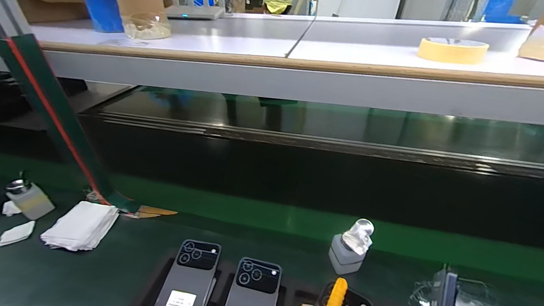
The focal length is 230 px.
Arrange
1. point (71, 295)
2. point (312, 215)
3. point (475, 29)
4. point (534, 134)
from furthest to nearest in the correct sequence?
point (534, 134), point (475, 29), point (312, 215), point (71, 295)

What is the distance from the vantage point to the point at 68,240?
496 mm

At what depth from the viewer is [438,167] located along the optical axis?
0.821 metres

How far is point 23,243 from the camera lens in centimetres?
52.7

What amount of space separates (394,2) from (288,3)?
4.049ft

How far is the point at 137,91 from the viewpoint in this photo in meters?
1.386

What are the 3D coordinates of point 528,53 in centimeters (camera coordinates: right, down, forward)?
(42.4, -16.4, 38.1)

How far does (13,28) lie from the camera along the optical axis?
427 millimetres

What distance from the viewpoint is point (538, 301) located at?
1.578 ft

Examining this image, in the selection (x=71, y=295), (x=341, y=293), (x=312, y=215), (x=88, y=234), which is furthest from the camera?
(x=312, y=215)

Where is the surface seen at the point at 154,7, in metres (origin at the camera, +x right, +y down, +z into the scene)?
(-0.240, -0.296, 0.471)

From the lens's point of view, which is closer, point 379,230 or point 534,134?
point 379,230

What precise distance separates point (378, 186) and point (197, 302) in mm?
711

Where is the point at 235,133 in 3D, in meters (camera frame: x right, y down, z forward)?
(-0.155, -0.082, 0.980)

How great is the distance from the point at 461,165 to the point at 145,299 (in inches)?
39.53

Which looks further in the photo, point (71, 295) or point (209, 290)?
point (71, 295)

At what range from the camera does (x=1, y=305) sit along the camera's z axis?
0.445 metres

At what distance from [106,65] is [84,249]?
46.4 centimetres

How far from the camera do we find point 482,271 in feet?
1.921

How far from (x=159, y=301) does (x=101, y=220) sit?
0.318 metres

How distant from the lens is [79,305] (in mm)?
425

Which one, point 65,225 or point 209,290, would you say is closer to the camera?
point 209,290

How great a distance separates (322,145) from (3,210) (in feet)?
3.233
